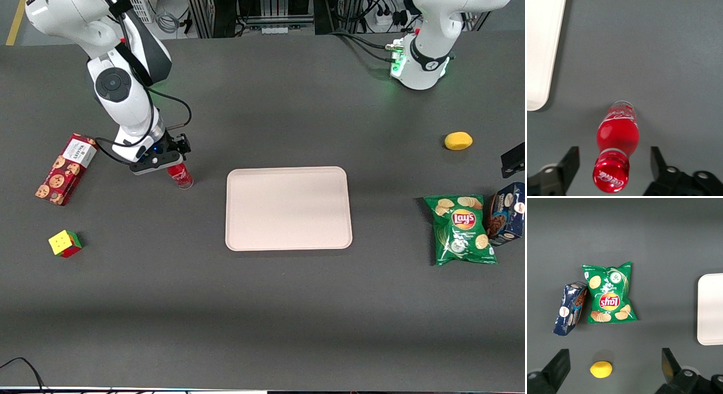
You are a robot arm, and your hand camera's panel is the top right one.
- in the picture how much farther away pixel [702, 82] is than the bottle at [617, 139]
No need to be exact.
- Around 0.13m
- Can you tell how far pixel [700, 76] is from the camera? No need to be exact.
- Around 0.29m
- depth from camera for pixel [541, 96]
No need to be exact.
- Around 0.29m
- what depth is pixel [715, 159] at
No need to be exact.
- Around 0.32m
- Tell me how far into the scene pixel [547, 70] sits, measured from the camera. No need to be exact.
- Around 0.28m
- Please compute the straight-line distance between the bottle at [617, 139] and pixel [700, 76]. No need to be exact.
- Around 0.21m
